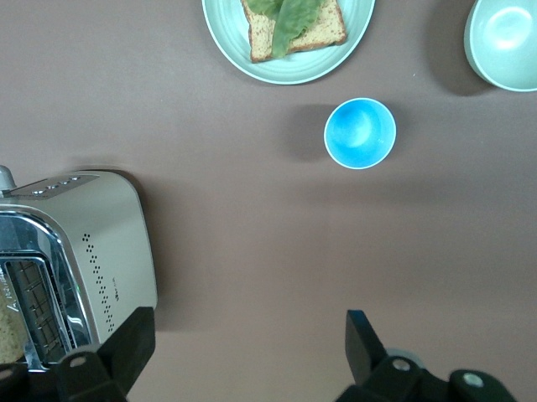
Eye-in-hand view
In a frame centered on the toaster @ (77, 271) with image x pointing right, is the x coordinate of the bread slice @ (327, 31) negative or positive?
positive
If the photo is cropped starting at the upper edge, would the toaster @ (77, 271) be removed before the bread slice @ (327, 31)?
no
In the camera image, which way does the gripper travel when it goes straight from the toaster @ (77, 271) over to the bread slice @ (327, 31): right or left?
right
